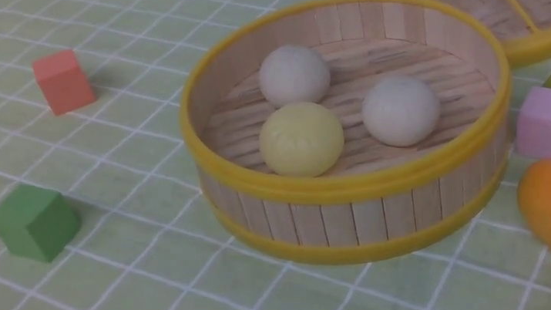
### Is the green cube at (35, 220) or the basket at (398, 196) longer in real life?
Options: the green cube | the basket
the basket

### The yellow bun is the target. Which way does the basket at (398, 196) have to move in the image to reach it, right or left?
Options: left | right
left

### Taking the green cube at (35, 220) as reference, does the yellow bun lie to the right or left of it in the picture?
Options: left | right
right

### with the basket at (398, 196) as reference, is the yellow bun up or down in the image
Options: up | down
up

